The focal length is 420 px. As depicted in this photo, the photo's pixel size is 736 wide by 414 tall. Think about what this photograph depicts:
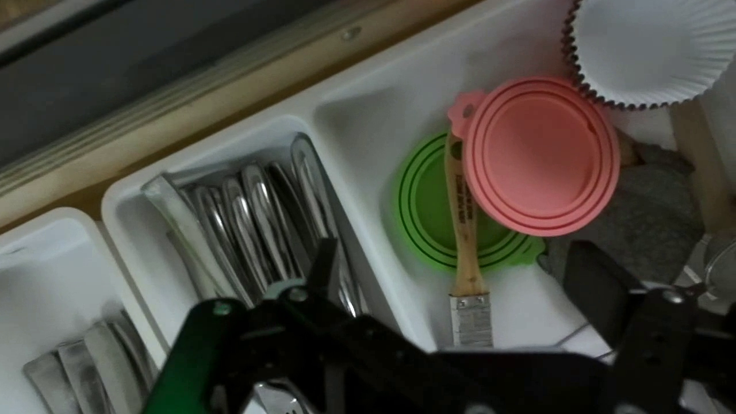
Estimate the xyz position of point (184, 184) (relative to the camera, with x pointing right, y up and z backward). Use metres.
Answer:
(-0.109, 0.014, -0.246)

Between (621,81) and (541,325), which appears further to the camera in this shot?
(541,325)

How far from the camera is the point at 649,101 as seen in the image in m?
0.204

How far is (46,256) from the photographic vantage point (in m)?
0.272

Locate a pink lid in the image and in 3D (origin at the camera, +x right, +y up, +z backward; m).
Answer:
(540, 155), at (0.094, 0.029, -0.234)

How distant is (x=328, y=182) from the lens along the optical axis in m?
0.245

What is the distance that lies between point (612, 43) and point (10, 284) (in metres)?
0.381

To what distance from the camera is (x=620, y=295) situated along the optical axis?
0.414 feet

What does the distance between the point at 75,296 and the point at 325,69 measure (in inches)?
8.85

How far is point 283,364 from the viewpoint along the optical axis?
0.116m

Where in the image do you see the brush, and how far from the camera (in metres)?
(466, 241), 0.250 metres

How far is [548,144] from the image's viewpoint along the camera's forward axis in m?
0.234

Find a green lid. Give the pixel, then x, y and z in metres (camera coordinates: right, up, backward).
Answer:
(428, 207), at (0.035, 0.000, -0.256)

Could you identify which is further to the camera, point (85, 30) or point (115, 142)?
point (115, 142)

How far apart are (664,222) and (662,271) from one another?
0.030 m

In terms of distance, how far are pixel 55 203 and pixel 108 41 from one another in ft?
0.427

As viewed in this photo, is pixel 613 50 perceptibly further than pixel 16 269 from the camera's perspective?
No

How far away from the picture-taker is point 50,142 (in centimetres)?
17.7

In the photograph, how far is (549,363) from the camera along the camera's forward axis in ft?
0.301

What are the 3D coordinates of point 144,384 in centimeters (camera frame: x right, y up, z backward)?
(-15.0, -11.7, -28.0)
